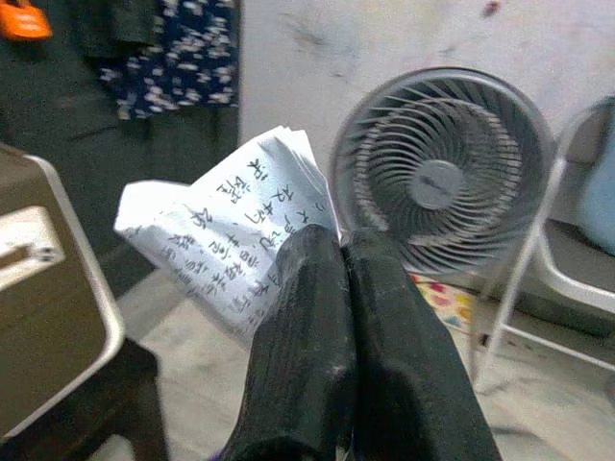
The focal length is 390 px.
What's the distance from my viewpoint to the point at column 542, row 170? Tell me briefly.
=> About 44.9 cm from the camera.
Depth to the point at column 306, row 189, please. Tell me briefly.
=> 10.3 cm from the camera.
What is the depth value of the paper near column 236, row 240? Tell me briefly.
=> Its depth is about 10.4 cm.
